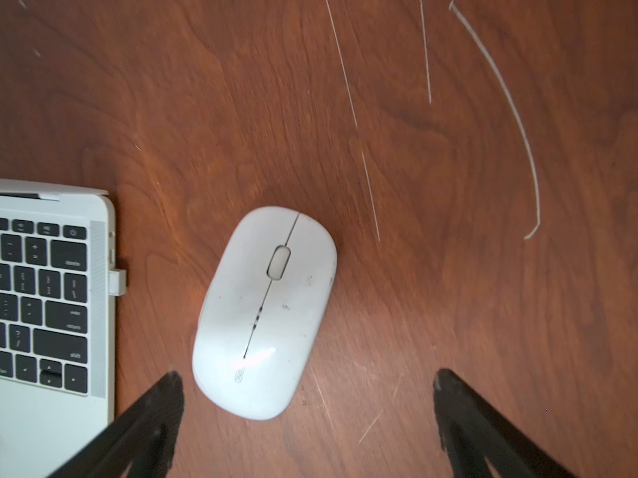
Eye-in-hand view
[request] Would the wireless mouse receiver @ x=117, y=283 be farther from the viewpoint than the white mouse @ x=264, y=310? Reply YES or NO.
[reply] YES
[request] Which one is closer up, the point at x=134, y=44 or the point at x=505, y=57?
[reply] point at x=505, y=57
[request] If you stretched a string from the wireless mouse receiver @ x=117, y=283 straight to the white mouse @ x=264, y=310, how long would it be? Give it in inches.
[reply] 4.3
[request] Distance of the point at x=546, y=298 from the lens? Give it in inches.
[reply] 5.6
